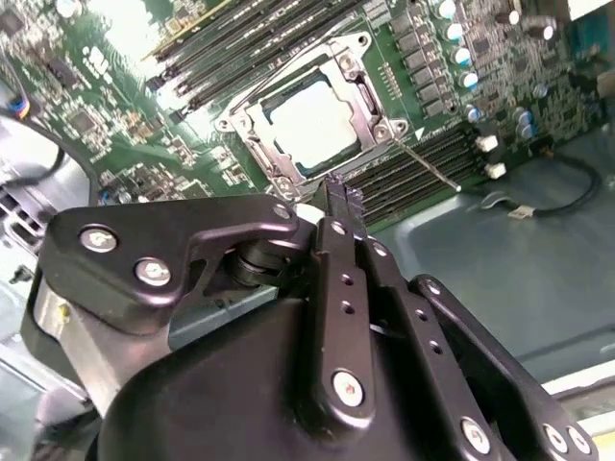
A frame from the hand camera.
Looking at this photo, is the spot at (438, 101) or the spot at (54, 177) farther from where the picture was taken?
The spot at (54, 177), I'd say.
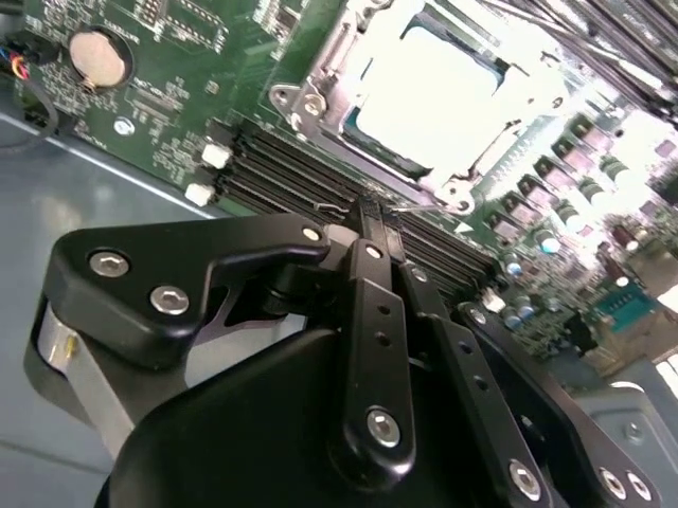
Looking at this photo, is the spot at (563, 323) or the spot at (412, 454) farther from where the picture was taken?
The spot at (563, 323), I'd say.
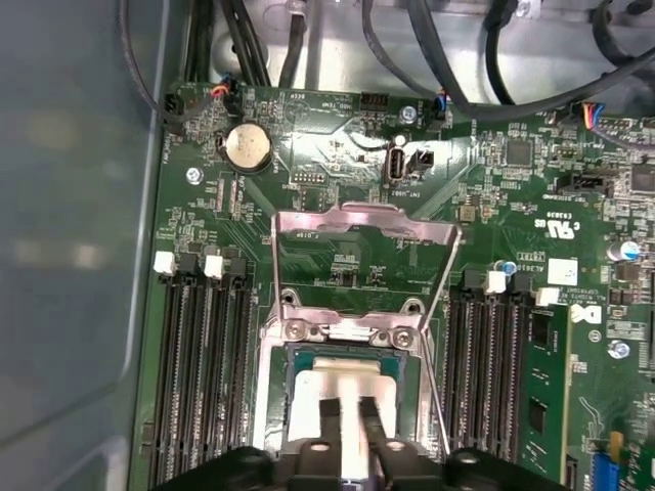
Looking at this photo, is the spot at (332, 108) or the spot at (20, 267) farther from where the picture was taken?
The spot at (332, 108), I'd say.
